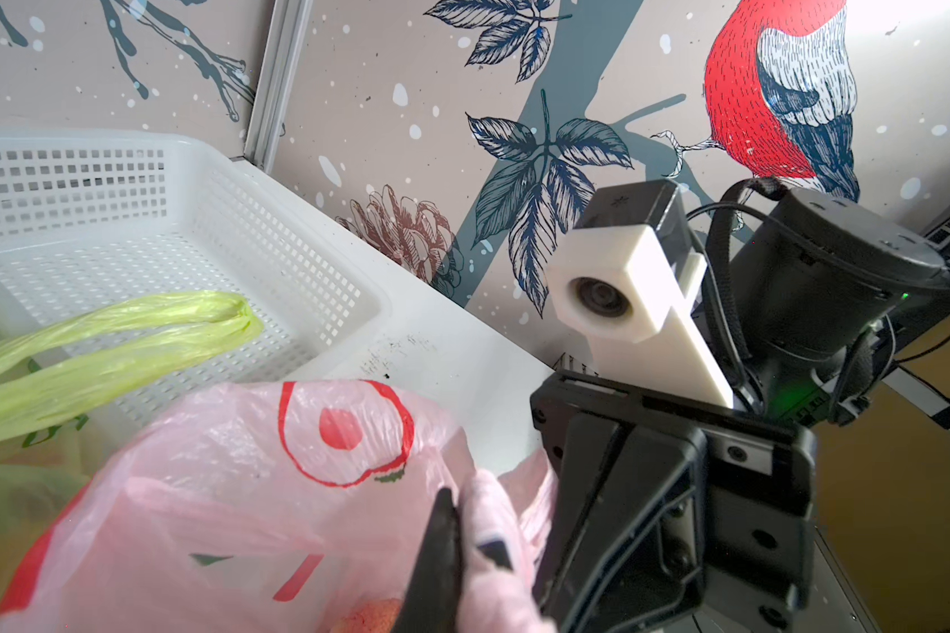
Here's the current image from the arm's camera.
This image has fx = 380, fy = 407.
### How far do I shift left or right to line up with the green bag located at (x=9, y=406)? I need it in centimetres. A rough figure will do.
Left 16 cm.

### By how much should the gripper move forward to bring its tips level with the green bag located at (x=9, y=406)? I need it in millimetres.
44 mm.

